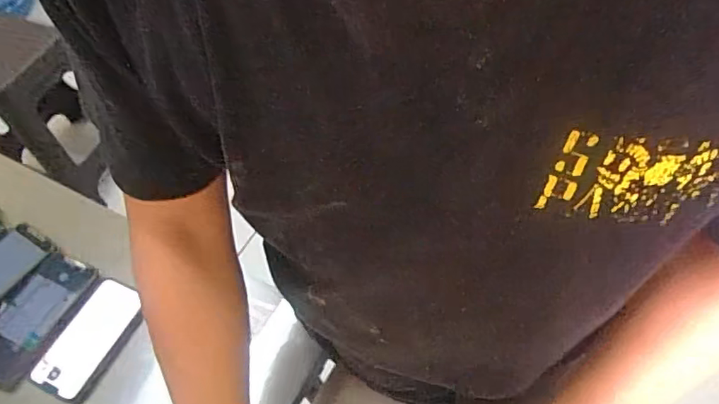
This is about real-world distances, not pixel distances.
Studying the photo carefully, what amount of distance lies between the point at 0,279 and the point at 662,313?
2.513 ft

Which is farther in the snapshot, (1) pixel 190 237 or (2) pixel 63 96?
(2) pixel 63 96

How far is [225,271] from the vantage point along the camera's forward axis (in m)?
0.44

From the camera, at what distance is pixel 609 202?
21.2 centimetres

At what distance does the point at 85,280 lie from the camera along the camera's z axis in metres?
0.69

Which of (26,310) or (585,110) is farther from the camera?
(26,310)

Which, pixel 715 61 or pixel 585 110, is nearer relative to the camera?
pixel 715 61

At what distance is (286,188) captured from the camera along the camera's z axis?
300 millimetres

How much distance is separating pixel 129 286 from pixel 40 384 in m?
0.14

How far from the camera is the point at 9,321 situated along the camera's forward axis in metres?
0.67

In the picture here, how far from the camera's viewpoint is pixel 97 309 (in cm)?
66.8

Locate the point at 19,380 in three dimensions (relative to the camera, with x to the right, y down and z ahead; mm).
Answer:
(-401, 213, 632)

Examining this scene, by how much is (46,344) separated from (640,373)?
2.136ft

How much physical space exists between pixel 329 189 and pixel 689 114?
0.19 m

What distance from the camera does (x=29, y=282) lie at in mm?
703

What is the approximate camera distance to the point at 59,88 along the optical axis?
5.742ft

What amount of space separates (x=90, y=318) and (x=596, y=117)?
658mm

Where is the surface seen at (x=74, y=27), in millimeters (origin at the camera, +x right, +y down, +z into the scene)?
(-159, -97, 313)

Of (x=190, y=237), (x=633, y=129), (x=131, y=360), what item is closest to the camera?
(x=633, y=129)

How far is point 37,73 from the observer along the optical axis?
1678 millimetres

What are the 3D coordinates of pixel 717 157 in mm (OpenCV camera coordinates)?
(131, -16, 188)

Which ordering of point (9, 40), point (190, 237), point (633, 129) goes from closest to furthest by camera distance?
point (633, 129) < point (190, 237) < point (9, 40)

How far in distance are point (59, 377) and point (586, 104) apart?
659 millimetres
